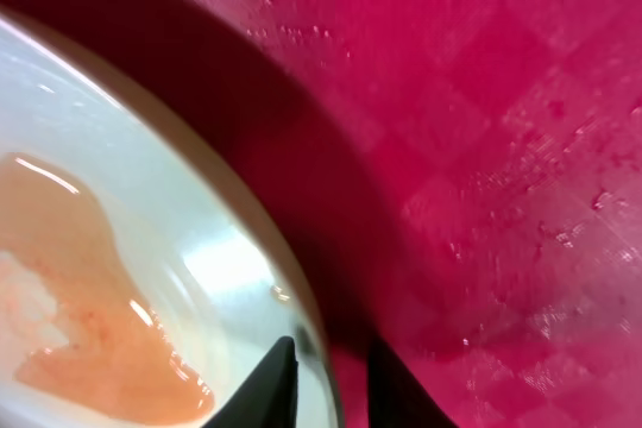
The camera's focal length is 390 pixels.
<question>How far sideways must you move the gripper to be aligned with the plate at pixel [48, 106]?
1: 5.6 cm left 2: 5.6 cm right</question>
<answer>1</answer>
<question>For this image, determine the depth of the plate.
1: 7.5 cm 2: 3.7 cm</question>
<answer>1</answer>
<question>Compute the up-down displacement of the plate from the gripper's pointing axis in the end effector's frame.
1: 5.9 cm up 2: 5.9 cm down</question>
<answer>1</answer>
